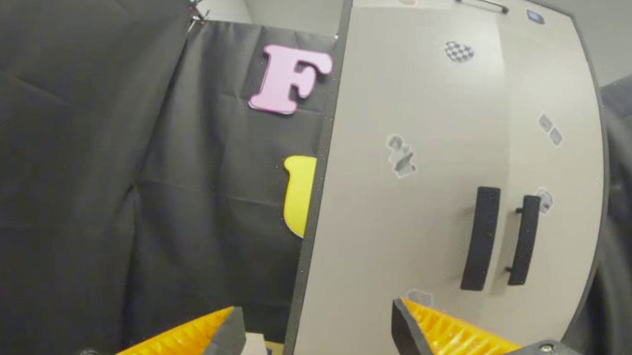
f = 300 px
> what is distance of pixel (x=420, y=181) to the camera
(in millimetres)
409 mm
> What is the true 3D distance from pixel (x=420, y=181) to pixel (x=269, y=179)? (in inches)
26.6 in
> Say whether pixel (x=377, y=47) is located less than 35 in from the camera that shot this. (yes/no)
Yes
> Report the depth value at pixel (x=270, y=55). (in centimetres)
111.5 cm
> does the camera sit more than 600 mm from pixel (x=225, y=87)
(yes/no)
Yes
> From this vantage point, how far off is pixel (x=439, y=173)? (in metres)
0.406 m
